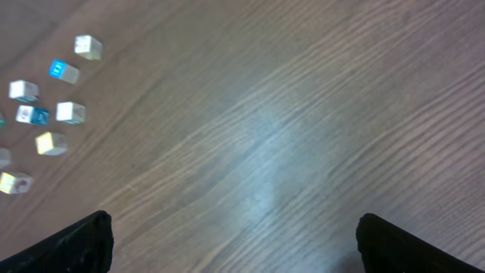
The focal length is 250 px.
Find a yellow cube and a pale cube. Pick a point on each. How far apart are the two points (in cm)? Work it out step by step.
Yellow cube: at (51, 141), depth ≈ 42.0 cm
Pale cube: at (16, 181), depth ≈ 43.2 cm
Gap across the image ≈ 10.1 cm
Depth gap = 43.2 − 42.0 = 1.2 cm
Straight-line distance = √(gap across the image² + depth gap²) = √(10.1² + 1.2²) = 10.2 cm
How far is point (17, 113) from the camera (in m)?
0.494
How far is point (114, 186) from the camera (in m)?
0.414
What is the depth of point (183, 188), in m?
0.384
